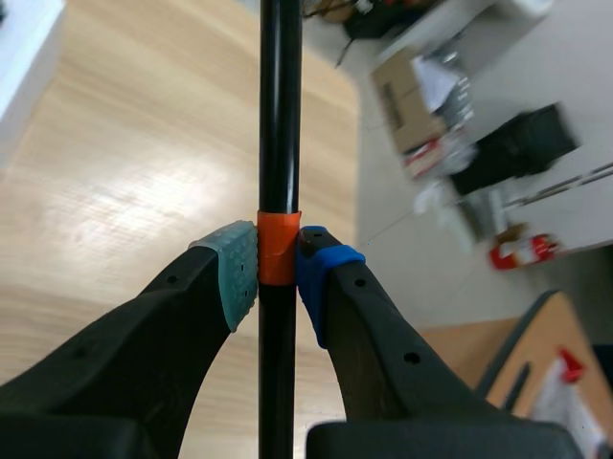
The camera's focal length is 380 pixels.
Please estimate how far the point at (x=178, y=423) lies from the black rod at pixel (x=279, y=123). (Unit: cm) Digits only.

8.3

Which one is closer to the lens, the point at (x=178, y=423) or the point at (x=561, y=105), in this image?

point at (x=178, y=423)

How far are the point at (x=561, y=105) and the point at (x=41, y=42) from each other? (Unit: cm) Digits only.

231.2

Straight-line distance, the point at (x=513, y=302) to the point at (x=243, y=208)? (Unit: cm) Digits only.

246.9

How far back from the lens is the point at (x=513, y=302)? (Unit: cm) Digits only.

238.3

